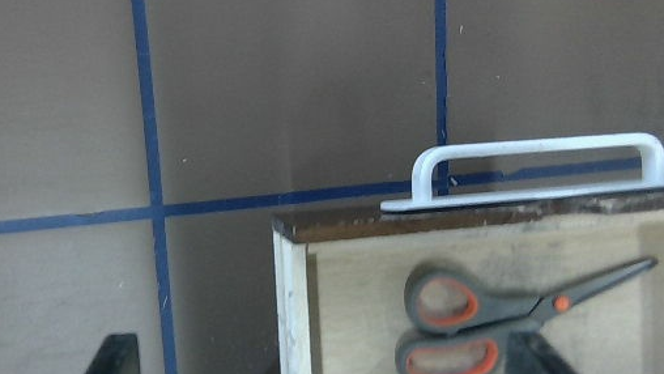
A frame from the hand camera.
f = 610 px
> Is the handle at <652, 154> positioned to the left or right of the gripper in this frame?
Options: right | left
right
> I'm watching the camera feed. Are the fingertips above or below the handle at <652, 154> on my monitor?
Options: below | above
below
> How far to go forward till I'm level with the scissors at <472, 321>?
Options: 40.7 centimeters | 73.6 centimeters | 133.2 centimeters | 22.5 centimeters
22.5 centimeters
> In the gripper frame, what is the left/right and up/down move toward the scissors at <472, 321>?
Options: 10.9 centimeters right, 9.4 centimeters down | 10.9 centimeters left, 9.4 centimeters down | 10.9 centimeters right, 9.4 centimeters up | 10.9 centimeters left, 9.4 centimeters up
10.9 centimeters right, 9.4 centimeters down
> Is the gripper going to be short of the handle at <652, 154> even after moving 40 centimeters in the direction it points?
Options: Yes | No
No
